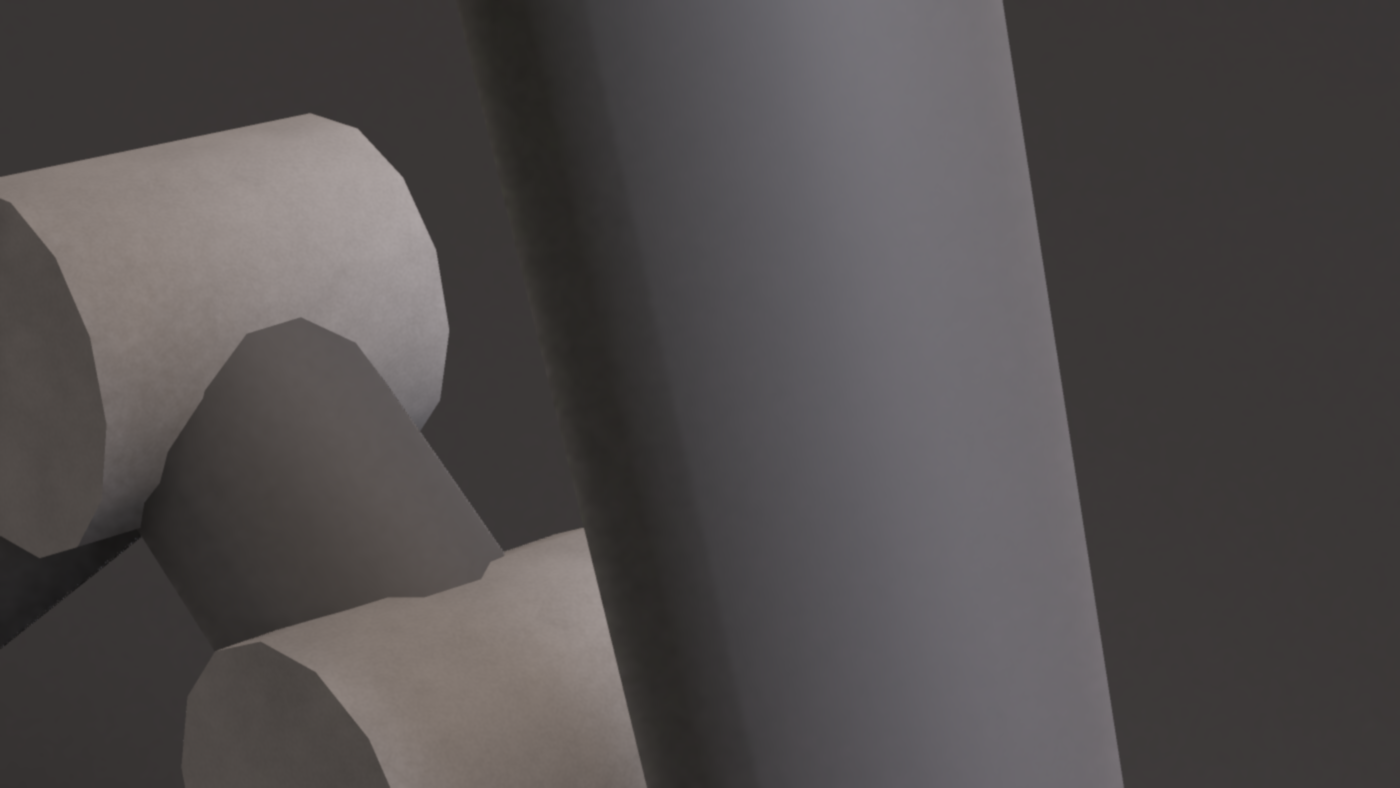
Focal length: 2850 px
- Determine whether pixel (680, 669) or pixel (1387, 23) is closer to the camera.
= pixel (680, 669)
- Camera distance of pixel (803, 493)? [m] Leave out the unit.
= 0.417
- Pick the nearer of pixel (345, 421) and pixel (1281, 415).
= pixel (345, 421)
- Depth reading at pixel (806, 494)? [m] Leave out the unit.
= 0.417
